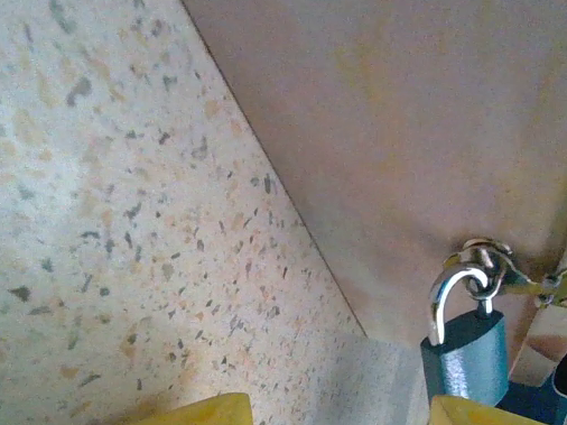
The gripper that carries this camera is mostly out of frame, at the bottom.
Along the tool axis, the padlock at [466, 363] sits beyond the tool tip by 0.8 in.
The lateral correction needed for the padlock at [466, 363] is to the right.
